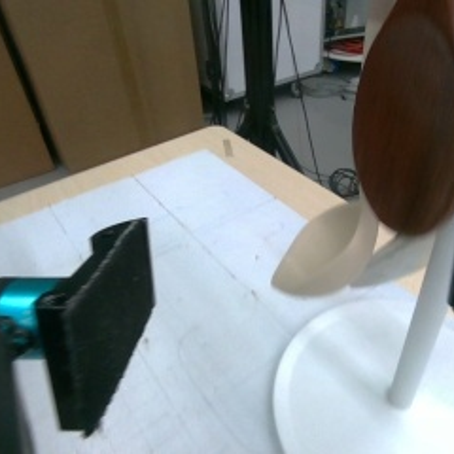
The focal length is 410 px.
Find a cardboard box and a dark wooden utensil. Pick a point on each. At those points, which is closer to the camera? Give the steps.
Cardboard box: at (106, 52), depth ≈ 174.4 cm
Dark wooden utensil: at (419, 108), depth ≈ 15.3 cm
Compare the depths: 15.3 < 174.4
Closer: dark wooden utensil
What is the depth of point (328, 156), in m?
1.996
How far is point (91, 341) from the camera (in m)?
0.071
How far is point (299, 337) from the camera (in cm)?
38.0
